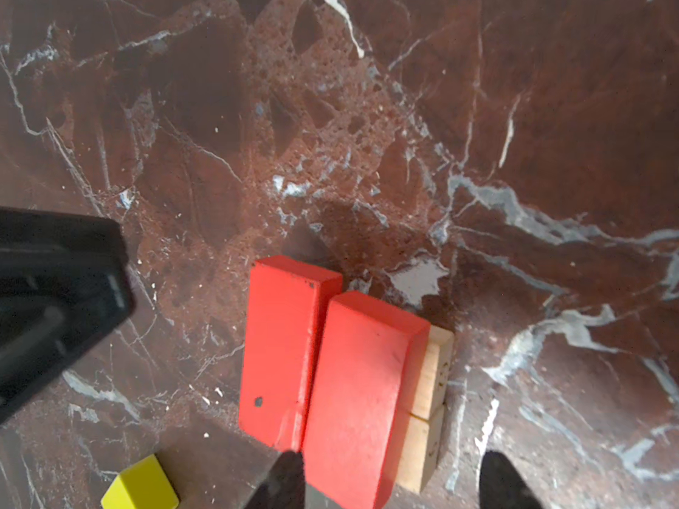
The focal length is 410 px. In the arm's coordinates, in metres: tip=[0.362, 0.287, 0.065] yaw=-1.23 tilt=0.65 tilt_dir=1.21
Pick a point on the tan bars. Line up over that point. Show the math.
Tan bars: pixel (427, 392)
Spot straight below the gripper: (460, 384)
Error right in the picture ~ -0.006 m
Error up in the picture ~ 0.001 m
Picture right, in the arm's axes = (cos(yaw), sin(yaw)) = (cos(-1.23), sin(-1.23)) = (0.334, -0.942)
Picture up, in the arm's axes = (-sin(yaw), cos(yaw)) = (0.942, 0.334)
Move = error right * picture right + error up * picture up = -0.006 * (0.334, -0.942) + 0.001 * (0.942, 0.334) = (-0.001, 0.006) m
New position = tip + move = (0.362, 0.287) + (-0.001, 0.006) = (0.361, 0.293) m
Length of the move = sqrt((-0.001)**2 + 0.006**2) = 0.006 m
Already lined up (within 0.02 m)? 0.006 < 0.02, so yes
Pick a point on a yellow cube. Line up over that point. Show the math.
Yellow cube: pixel (138, 500)
Spot straight below the gripper: (460, 384)
Error right in the picture ~ -0.163 m
Error up in the picture ~ -0.083 m
Picture right, in the arm's axes = (cos(yaw), sin(yaw)) = (cos(-1.23), sin(-1.23)) = (0.334, -0.942)
Picture up, in the arm's axes = (-sin(yaw), cos(yaw)) = (0.942, 0.334)
Move = error right * picture right + error up * picture up = -0.163 * (0.334, -0.942) + (-0.083) * (0.942, 0.334) = (-0.133, 0.126) m
New position = tip + move = (0.362, 0.287) + (-0.133, 0.126) = (0.229, 0.413) m
Length of the move = sqrt((-0.133)**2 + 0.126**2) = 0.183 m
Already lined up (within 0.02 m)? 0.183 >= 0.02, so no
